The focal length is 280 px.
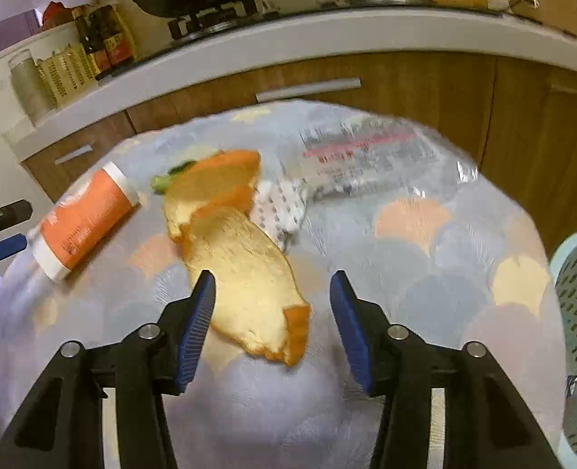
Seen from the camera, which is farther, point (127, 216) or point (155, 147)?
point (155, 147)

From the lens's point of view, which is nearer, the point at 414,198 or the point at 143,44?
the point at 414,198

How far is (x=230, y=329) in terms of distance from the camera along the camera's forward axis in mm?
145

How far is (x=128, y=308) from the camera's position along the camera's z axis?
6.92 inches

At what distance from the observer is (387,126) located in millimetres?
227

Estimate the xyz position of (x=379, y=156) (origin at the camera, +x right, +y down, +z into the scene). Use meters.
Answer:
(0.070, -0.058, 0.199)

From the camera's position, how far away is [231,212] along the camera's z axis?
17.2 centimetres

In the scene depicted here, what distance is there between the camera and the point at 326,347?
0.138m

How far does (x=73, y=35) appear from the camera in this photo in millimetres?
470

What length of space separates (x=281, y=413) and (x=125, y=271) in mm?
164

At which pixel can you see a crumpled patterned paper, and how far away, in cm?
(280, 207), 19.0 cm

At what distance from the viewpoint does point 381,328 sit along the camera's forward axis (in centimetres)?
8.7

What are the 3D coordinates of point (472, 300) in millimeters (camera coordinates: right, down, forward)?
(107, 41, 133)

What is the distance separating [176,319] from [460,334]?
139mm

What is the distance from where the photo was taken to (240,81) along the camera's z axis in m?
0.333

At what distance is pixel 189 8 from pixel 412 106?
479 mm

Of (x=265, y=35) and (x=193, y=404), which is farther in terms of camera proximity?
(x=265, y=35)

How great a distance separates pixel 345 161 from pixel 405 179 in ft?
0.156
